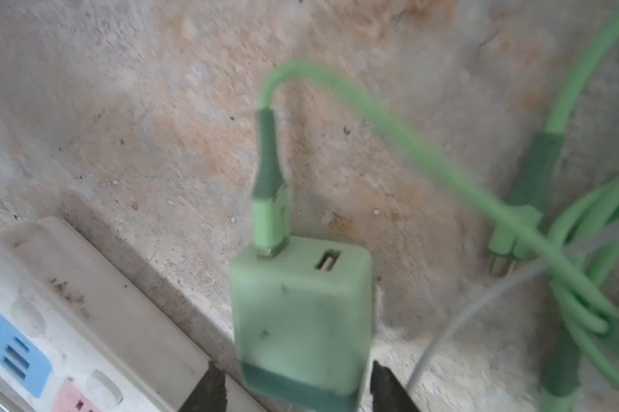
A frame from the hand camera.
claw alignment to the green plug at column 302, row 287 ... right: 0.2 centimeters, up: 3.4 centimeters
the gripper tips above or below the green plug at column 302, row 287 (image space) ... below
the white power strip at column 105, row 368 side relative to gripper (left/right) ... left
